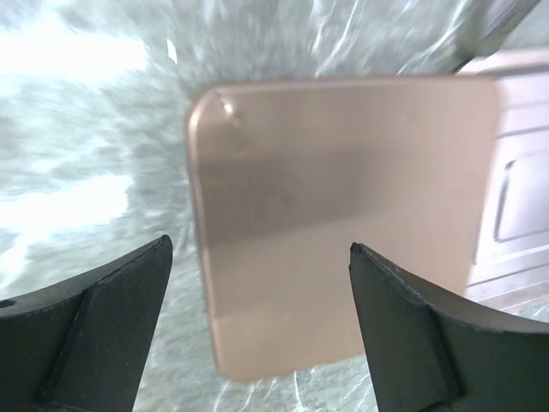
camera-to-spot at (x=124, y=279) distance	104mm
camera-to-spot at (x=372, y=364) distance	115mm
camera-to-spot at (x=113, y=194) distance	215mm
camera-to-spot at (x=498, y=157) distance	288mm
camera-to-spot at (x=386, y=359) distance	101mm
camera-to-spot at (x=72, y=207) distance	211mm
